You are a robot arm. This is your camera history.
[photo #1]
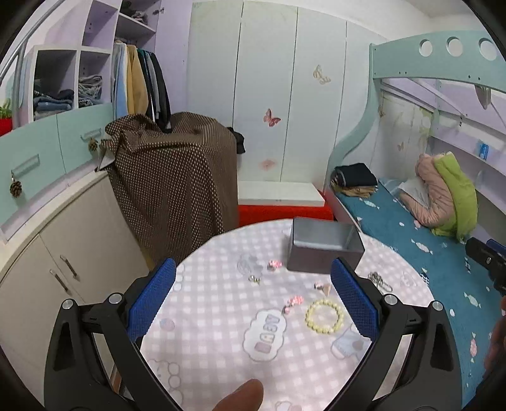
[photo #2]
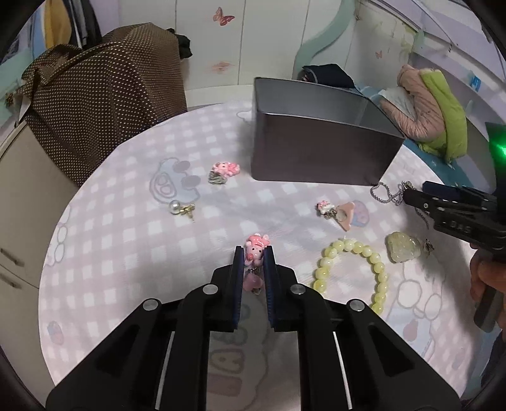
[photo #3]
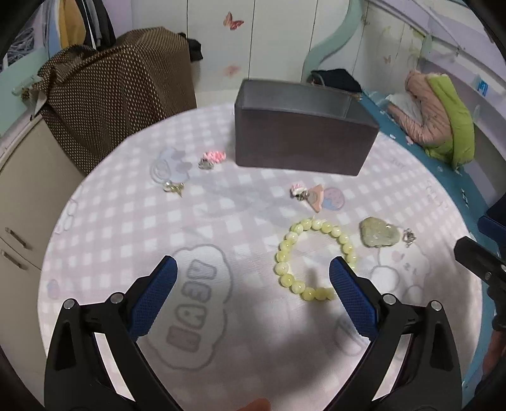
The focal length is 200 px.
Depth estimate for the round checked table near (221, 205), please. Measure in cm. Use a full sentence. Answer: The estimated depth of the round checked table near (221, 205) from the camera is 17.0 centimeters.
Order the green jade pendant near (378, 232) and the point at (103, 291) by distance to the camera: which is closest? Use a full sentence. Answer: Of the green jade pendant near (378, 232) and the point at (103, 291), the lower depth value goes to the point at (103, 291).
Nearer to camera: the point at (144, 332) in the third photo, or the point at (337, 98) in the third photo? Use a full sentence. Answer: Between the point at (144, 332) in the third photo and the point at (337, 98) in the third photo, the one more in the foreground is the point at (144, 332) in the third photo.
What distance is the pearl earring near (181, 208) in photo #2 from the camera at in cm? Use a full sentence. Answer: The scene depth at the pearl earring near (181, 208) in photo #2 is 15.3 centimeters.
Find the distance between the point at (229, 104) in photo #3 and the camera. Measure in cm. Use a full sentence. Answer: Looking through the camera, the point at (229, 104) in photo #3 is about 29.7 centimeters away.
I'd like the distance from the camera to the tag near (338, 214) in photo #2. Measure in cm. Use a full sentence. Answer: The camera is separated from the tag near (338, 214) in photo #2 by 15.5 centimeters.
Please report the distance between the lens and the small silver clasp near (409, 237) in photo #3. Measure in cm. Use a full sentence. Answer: The z-distance from the camera to the small silver clasp near (409, 237) in photo #3 is 15.3 centimeters.
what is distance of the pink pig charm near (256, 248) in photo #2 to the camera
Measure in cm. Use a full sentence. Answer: From the lens, the pink pig charm near (256, 248) in photo #2 is about 13.0 centimeters away.
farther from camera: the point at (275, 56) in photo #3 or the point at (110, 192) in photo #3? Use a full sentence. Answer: Between the point at (275, 56) in photo #3 and the point at (110, 192) in photo #3, the object deeper in the scene is the point at (275, 56) in photo #3.
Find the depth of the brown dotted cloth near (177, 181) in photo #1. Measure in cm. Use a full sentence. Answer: Seen from the camera, the brown dotted cloth near (177, 181) in photo #1 lies at a depth of 69.7 centimeters.
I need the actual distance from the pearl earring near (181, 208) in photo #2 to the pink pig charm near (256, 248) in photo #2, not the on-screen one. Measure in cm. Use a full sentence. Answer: The real-world distance between the pearl earring near (181, 208) in photo #2 and the pink pig charm near (256, 248) in photo #2 is approximately 7.1 centimeters.
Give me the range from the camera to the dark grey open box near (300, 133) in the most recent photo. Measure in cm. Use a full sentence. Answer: The distance from the camera to the dark grey open box near (300, 133) in the most recent photo is 16.5 centimeters.
